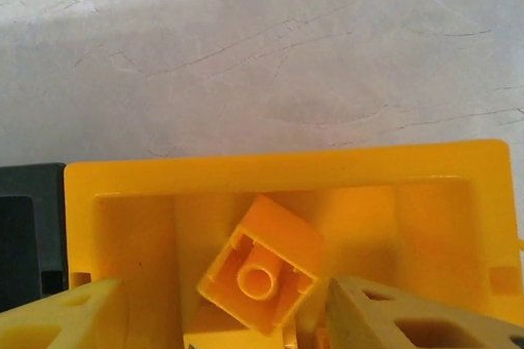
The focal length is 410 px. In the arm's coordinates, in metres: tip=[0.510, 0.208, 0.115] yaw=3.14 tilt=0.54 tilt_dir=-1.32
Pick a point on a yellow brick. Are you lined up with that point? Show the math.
Yellow brick: pixel (260, 262)
Where the gripper would land: (247, 254)
Error right in the picture ≈ 0.004 m
Error up in the picture ≈ -0.002 m
Picture right, in the arm's axes = (cos(yaw), sin(yaw)) = (cos(3.14), sin(3.14)) = (-1.000, 0.002)
Picture up, in the arm's axes = (-sin(yaw), cos(yaw)) = (-0.002, -1.000)
Move = error right · picture right + error up · picture up = 0.004 · (-1.000, 0.002) + (-0.002) · (-0.002, -1.000) = (-0.004, 0.002) m
Target = tip + move = (0.510, 0.208) + (-0.004, 0.002) = (0.506, 0.210) m
Distance to move = √((-0.004)² + 0.002²) = 0.004 m
Lined up (within 0.02 m)? 0.004 < 0.02, so yes
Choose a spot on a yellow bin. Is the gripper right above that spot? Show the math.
Yellow bin: pixel (285, 172)
Where the gripper would land: (247, 254)
Error right in the picture ≈ 0.014 m
Error up in the picture ≈ 0.029 m
Picture right, in the arm's axes = (cos(yaw), sin(yaw)) = (cos(3.14), sin(3.14)) = (-1.000, 0.002)
Picture up, in the arm's axes = (-sin(yaw), cos(yaw)) = (-0.002, -1.000)
Move = error right · picture right + error up · picture up = 0.014 · (-1.000, 0.002) + 0.029 · (-0.002, -1.000) = (-0.014, -0.029) m
Target = tip + move = (0.510, 0.208) + (-0.014, -0.029) = (0.496, 0.179) m
Distance to move = √((-0.014)² + (-0.029)²) = 0.032 m
Lined up (within 0.02 m)? 0.032 ≥ 0.02, so no
